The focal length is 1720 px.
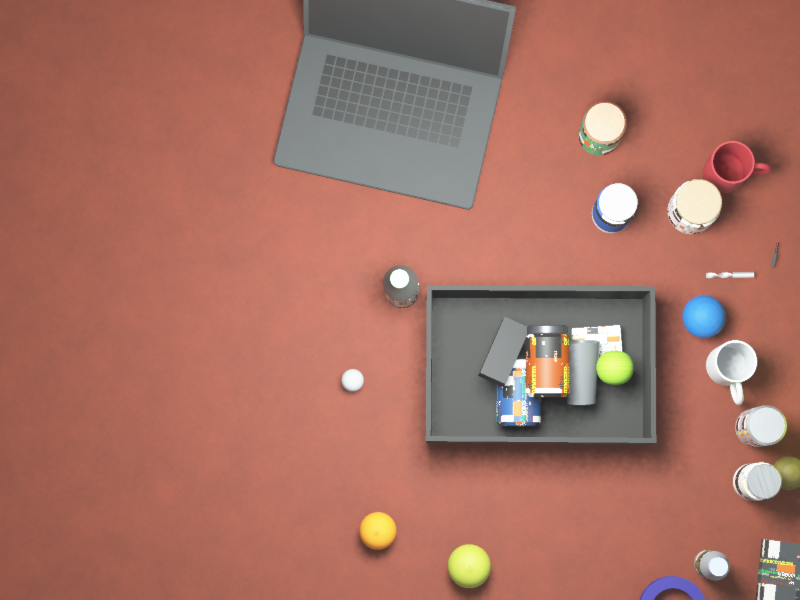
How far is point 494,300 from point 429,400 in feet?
0.79

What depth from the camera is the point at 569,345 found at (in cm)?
285.2

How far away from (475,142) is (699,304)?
480 mm

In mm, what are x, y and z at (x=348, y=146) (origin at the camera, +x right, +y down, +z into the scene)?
(-90, -269, 3013)

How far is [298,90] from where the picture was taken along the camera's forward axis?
3027 mm

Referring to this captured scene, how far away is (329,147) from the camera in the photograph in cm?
301.4

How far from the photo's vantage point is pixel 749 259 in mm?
2984

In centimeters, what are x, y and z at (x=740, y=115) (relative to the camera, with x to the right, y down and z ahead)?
(59.6, -32.3, 301.3)

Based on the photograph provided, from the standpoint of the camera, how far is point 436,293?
2.92 m

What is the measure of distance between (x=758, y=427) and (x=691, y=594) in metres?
0.31

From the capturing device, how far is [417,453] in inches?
116.63

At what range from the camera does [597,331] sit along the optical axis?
294.7cm

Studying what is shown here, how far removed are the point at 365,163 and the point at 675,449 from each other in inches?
28.74

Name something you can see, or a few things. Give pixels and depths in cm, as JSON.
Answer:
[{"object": "mug", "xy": [732, 166], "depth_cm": 299.9}]

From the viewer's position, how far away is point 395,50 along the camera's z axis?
3013 millimetres
